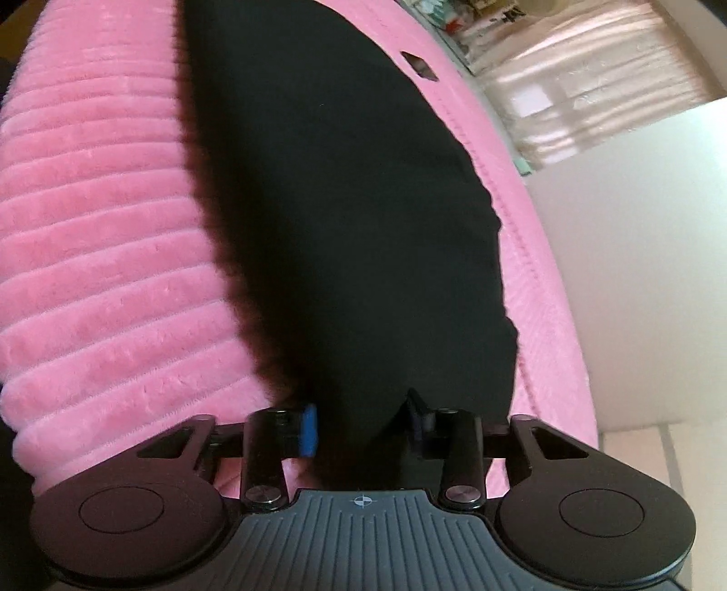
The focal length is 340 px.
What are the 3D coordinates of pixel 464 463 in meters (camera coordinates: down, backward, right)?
(0.034, -0.071, 0.022)

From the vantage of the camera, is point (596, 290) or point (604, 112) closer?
point (596, 290)

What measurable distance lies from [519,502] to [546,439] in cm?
3.6

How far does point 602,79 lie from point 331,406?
9.967ft

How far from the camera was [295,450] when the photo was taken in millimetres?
94

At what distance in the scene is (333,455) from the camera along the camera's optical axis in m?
0.125

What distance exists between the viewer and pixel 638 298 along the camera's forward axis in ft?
3.962

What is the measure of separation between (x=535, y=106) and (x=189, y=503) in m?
2.898

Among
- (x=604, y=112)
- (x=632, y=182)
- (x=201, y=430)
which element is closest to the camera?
(x=201, y=430)

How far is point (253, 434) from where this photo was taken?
0.268 ft

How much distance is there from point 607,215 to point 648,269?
0.315 m

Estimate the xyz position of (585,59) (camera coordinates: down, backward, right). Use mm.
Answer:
(-2017, -1713, 1717)

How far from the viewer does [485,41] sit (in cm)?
201.2

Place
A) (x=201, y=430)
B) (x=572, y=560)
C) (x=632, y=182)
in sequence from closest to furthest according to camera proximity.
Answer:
(x=572, y=560), (x=201, y=430), (x=632, y=182)

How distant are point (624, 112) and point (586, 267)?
5.334 ft

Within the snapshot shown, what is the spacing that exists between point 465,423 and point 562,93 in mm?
2895

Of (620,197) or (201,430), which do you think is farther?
(620,197)

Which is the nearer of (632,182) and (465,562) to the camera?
(465,562)

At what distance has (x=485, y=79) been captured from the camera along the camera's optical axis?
216.8cm

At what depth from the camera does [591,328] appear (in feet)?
4.469

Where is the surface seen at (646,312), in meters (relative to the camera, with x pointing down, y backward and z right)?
(-0.014, -1.192, 1.283)

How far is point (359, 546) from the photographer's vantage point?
0.044 m

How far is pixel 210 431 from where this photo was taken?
0.082 meters
